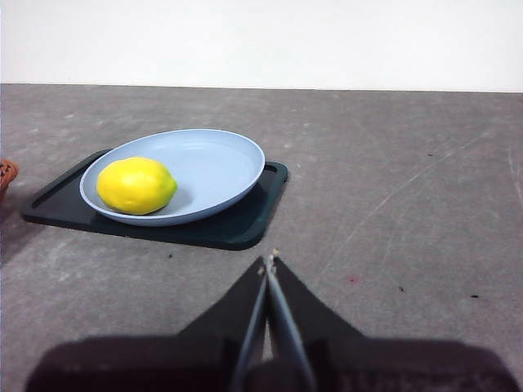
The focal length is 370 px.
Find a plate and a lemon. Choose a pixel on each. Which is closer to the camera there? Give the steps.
Plate: at (215, 165), depth ≈ 44.7 cm
Lemon: at (135, 185), depth ≈ 34.1 cm
Compare the depths: 34.1 < 44.7
Closer: lemon
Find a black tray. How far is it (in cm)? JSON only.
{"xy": [234, 229], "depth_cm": 35.1}
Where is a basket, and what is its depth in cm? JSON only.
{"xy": [8, 167], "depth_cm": 35.4}
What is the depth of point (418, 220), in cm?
35.9
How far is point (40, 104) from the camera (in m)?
0.715
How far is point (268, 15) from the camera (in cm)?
69.1
